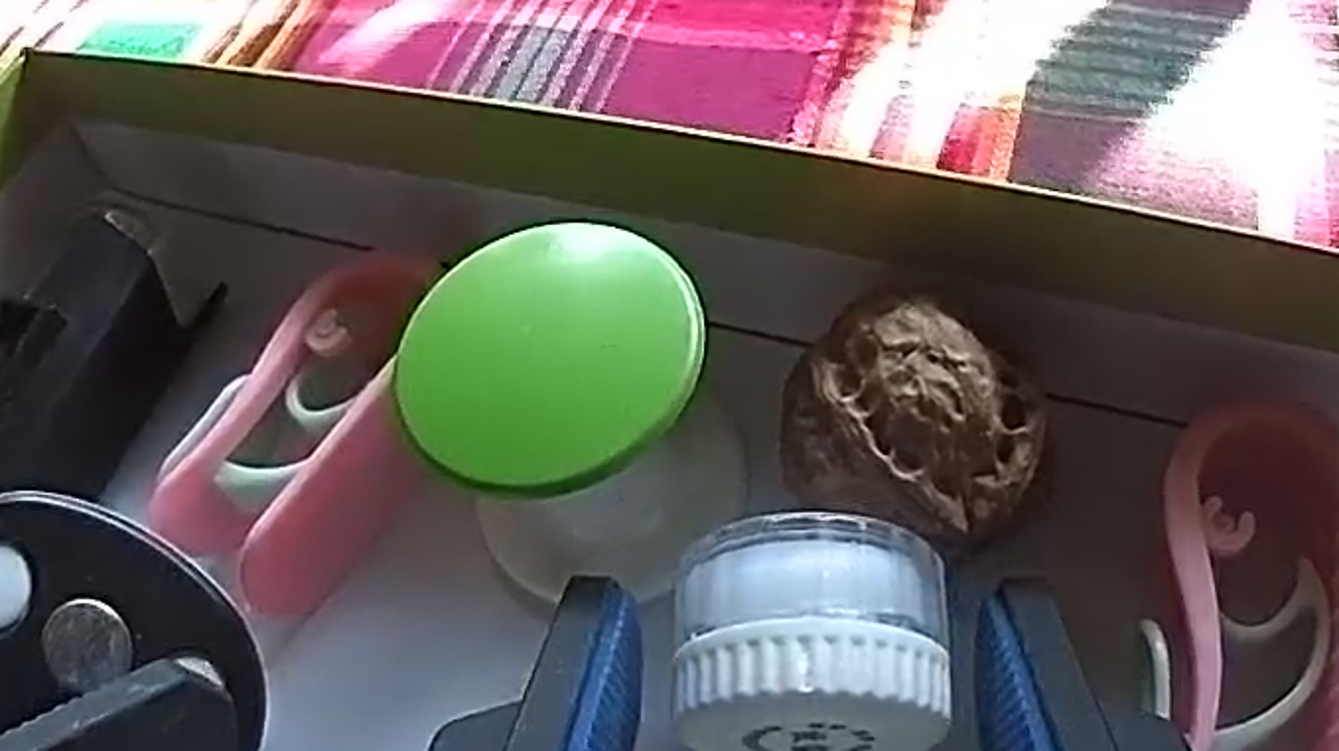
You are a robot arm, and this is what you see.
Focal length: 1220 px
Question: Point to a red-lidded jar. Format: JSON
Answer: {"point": null}

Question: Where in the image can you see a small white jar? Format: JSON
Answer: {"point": [809, 649]}

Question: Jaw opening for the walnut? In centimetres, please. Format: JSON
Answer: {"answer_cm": 2.7}

